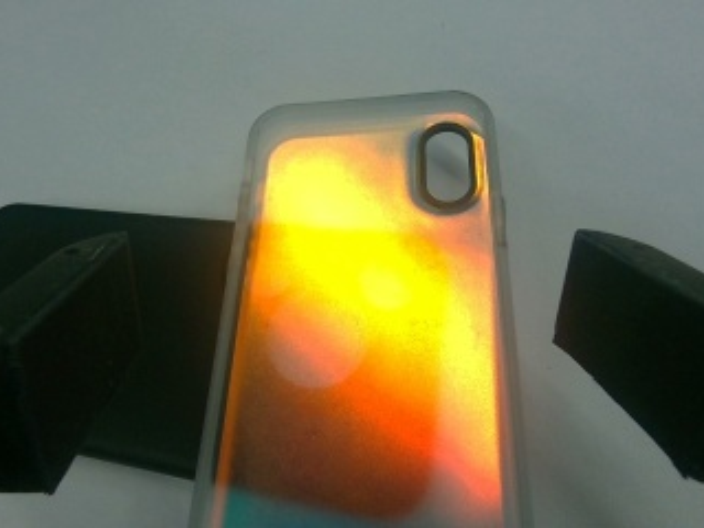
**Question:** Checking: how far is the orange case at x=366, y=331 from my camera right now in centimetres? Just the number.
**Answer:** 13.0

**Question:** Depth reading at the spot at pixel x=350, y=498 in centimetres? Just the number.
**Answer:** 11.6

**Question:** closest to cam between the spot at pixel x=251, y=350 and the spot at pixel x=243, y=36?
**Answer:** spot at pixel x=251, y=350

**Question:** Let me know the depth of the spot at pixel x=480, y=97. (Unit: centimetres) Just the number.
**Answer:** 17.6

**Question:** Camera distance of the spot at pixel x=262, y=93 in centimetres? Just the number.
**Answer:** 18.9

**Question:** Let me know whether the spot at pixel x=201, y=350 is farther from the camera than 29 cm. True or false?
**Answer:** false

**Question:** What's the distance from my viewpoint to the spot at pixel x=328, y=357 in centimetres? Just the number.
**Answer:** 12.8

